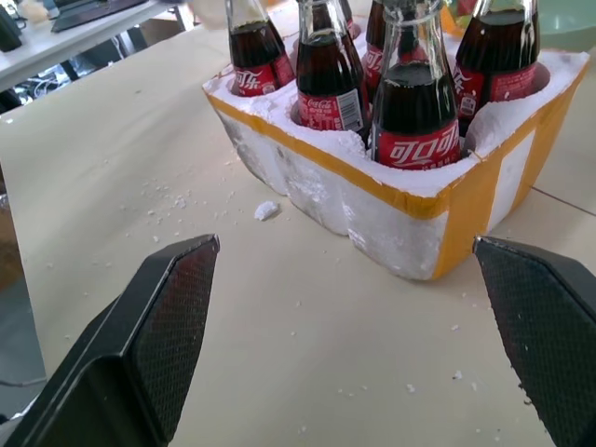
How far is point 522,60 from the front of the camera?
21.5 cm

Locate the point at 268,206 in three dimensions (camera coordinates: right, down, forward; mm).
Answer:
(-23, -16, 345)

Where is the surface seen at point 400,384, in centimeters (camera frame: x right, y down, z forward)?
(6.6, 9.9, 22.3)

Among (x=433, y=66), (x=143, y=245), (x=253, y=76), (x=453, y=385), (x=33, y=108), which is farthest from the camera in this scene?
(x=33, y=108)

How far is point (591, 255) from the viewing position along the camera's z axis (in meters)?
0.255

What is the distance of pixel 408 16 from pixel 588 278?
0.143 m

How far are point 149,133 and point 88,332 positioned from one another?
50.7cm

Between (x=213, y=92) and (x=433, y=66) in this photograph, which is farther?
(x=213, y=92)

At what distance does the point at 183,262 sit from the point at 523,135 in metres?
0.216

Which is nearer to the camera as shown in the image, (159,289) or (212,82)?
(159,289)

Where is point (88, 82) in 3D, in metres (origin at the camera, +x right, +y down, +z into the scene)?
(-0.398, -0.274, 0.707)

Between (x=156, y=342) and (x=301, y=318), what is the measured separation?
0.212 m

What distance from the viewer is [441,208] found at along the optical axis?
7.49 inches

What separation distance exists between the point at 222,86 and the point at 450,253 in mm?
236

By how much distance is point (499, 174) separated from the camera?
0.218m

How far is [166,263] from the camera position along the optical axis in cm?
7.6

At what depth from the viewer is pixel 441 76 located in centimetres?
18.4

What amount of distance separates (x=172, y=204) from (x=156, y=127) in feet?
0.619

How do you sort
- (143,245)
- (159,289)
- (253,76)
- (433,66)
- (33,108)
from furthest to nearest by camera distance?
1. (33,108)
2. (143,245)
3. (253,76)
4. (433,66)
5. (159,289)

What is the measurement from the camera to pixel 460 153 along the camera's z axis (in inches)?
8.47

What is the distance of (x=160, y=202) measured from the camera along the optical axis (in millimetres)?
399

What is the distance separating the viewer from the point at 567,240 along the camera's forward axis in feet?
0.872

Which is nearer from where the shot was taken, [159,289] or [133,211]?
[159,289]
